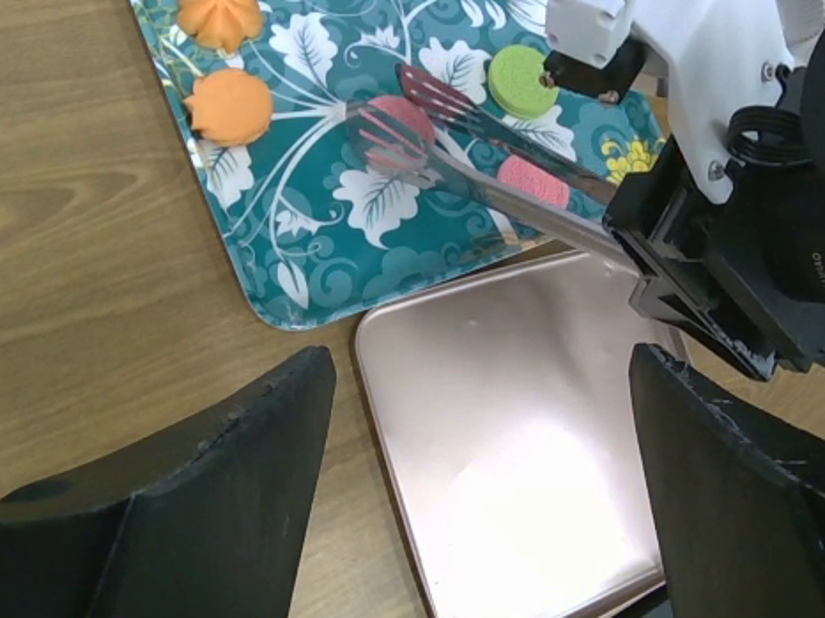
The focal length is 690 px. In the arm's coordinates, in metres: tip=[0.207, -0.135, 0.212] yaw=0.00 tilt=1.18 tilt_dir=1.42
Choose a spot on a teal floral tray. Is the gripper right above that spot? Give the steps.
Teal floral tray: at (289, 204)
Where the gripper would land: (342, 424)
Gap right in the picture ~ -0.032 m
Gap up in the picture ~ 0.108 m
Picture right, in the arm's axes = (cos(yaw), sin(yaw)) = (cos(0.00), sin(0.00)) = (1.000, 0.000)
Picture up, in the arm's axes = (-sin(yaw), cos(yaw)) = (0.000, 1.000)
Move = gap right * picture right + gap up * picture up = -0.032 * (1.000, 0.000) + 0.108 * (0.000, 1.000) = (-0.032, 0.108) m
New position = tip + move = (0.207, -0.135) + (-0.032, 0.108) = (0.175, -0.027) m
Distance to move = sqrt((-0.032)**2 + 0.108**2) = 0.113 m
Lined up (within 0.02 m)? 0.113 >= 0.02, so no
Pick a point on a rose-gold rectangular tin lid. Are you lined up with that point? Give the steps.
Rose-gold rectangular tin lid: at (517, 470)
Where the gripper would land: (342, 424)
Gap right in the picture ~ 0.092 m
Gap up in the picture ~ -0.022 m
Picture right, in the arm's axes = (cos(yaw), sin(yaw)) = (cos(0.00), sin(0.00)) = (1.000, 0.000)
Picture up, in the arm's axes = (-sin(yaw), cos(yaw)) = (0.000, 1.000)
Move = gap right * picture right + gap up * picture up = 0.092 * (1.000, 0.000) + (-0.022) * (0.000, 1.000) = (0.092, -0.022) m
New position = tip + move = (0.207, -0.135) + (0.092, -0.022) = (0.299, -0.157) m
Distance to move = sqrt(0.092**2 + (-0.022)**2) = 0.095 m
Lined up (within 0.02 m)? 0.095 >= 0.02, so no
